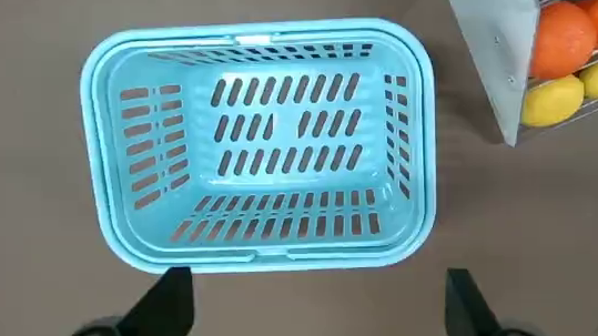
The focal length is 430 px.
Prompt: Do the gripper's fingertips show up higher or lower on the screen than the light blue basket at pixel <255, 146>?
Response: lower

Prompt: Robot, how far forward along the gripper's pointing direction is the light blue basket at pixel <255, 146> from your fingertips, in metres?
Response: ~0.422 m

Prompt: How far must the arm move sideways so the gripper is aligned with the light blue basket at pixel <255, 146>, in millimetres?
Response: left by 118 mm

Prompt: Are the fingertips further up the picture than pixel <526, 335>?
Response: yes

